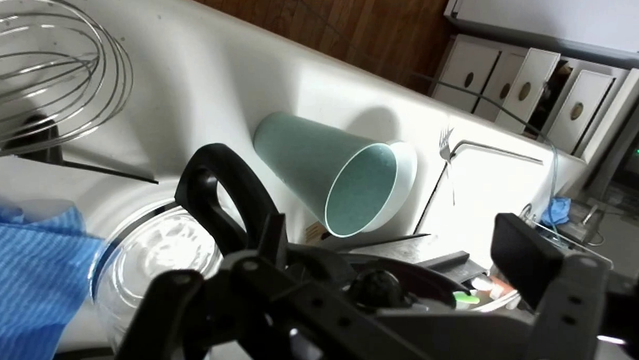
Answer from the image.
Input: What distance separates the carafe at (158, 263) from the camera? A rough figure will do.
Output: 37 cm
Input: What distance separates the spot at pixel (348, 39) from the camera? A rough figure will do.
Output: 166 cm
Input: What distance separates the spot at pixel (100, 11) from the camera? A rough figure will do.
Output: 26 cm
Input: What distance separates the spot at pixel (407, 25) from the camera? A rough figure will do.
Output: 185 cm
